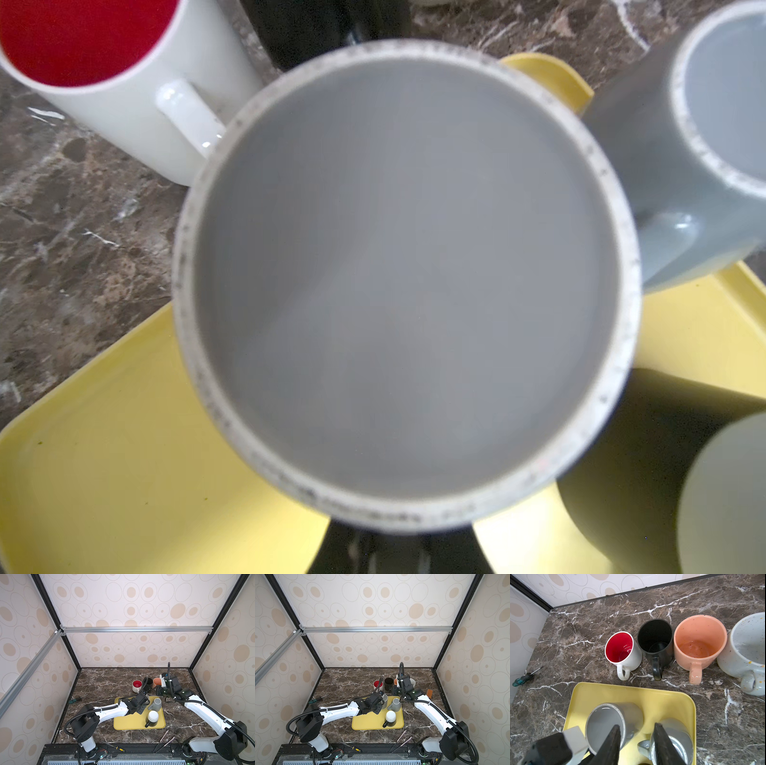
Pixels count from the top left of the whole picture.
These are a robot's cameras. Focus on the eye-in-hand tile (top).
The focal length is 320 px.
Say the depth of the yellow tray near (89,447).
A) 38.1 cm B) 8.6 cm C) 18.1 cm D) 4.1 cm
C
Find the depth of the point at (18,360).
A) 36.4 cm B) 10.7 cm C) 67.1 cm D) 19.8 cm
D
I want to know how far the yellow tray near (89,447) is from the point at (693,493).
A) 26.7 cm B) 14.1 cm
A
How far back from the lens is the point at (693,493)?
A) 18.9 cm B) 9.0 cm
B
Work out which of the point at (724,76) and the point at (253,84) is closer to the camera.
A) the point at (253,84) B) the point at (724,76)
B
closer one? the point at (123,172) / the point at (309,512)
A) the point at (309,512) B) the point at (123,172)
A
